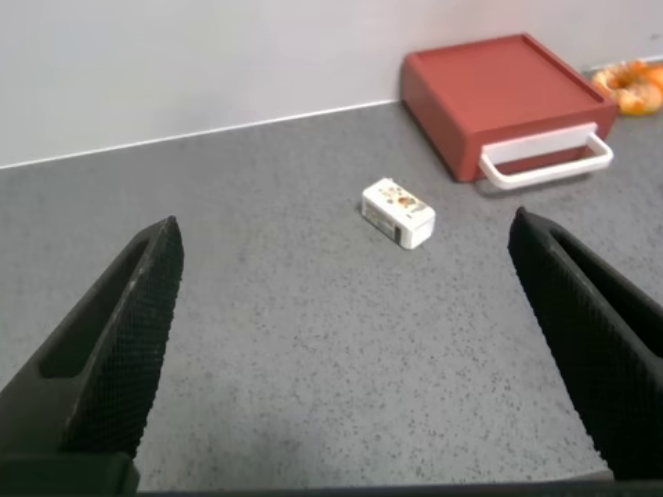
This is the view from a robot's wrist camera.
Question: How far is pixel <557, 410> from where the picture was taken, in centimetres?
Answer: approx. 38.8 centimetres

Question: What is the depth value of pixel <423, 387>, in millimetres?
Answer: approx. 406 millimetres

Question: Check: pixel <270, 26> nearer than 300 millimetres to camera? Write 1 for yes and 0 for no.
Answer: 0

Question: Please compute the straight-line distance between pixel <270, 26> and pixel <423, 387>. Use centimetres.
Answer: approx. 49.5 centimetres

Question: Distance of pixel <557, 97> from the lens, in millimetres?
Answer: approx. 571 millimetres

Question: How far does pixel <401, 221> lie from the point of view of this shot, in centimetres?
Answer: approx. 48.9 centimetres

